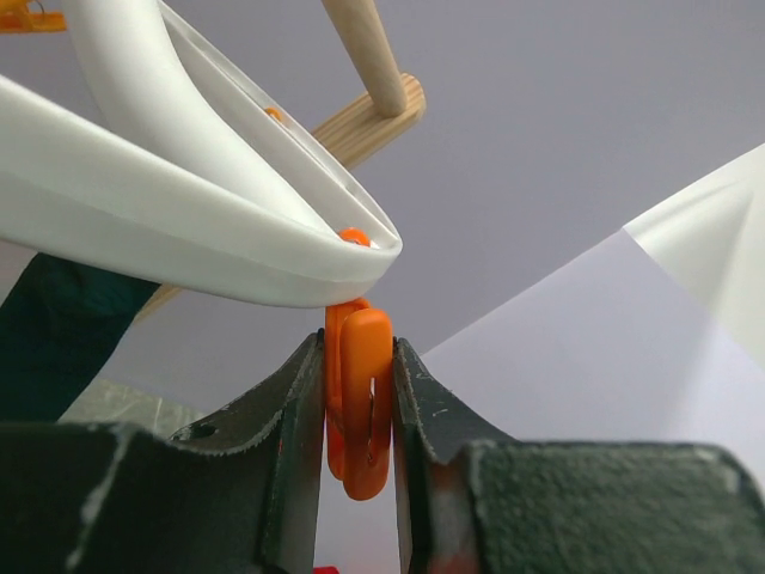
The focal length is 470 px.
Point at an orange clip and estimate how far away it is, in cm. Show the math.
Location: (360, 329)
Edge pixels: (359, 299), (359, 499)
Span in the image = 499 - 299 = 200 px
Physical span ≈ 5.8 cm
Depth = focal length · physical span / span in the image = 470 · 5.8 / 200 = 13.6 cm
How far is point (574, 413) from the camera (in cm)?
84.4
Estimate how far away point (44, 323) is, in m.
0.314
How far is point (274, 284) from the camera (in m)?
0.112
